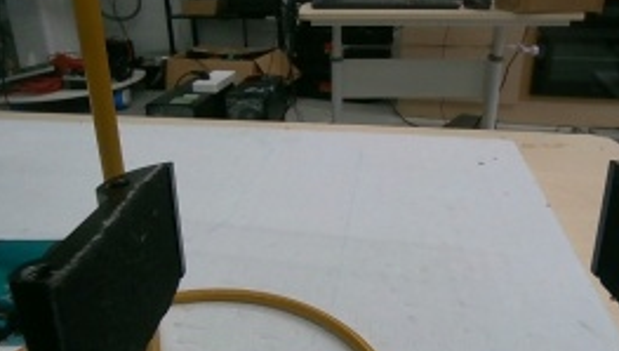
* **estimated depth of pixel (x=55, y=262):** 63 mm
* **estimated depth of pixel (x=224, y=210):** 322 mm
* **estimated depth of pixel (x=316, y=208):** 321 mm
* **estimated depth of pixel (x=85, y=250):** 66 mm
